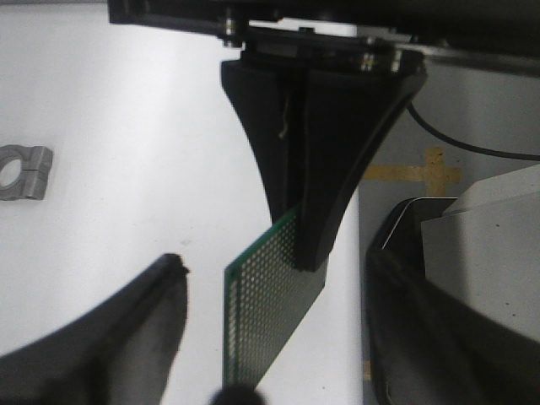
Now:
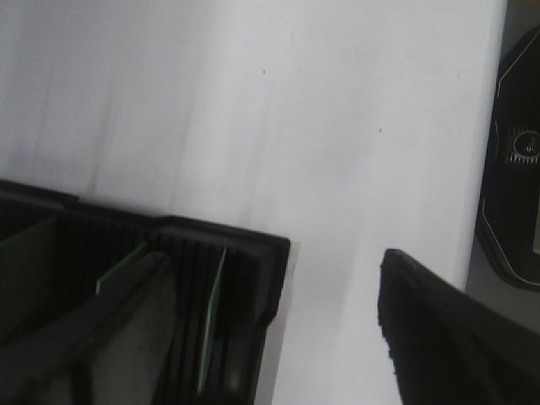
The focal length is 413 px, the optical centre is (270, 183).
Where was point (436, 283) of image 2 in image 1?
on the gripper
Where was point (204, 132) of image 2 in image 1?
out of view
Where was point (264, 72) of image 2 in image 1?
hidden
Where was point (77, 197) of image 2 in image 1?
out of view
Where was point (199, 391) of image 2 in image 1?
out of view
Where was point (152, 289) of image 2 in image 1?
on the gripper
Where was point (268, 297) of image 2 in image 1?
out of view
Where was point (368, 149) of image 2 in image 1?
out of view
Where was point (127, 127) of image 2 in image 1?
out of view
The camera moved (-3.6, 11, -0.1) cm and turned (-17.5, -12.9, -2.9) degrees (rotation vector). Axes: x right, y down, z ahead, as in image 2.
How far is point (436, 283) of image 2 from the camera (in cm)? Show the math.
Match in image 1: it moves with the camera, so can't triangulate
Estimated depth ≈ 9.3 cm
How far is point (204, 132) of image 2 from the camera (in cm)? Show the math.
Match in image 1: out of view, so can't triangulate
Estimated depth ≈ 30.3 cm
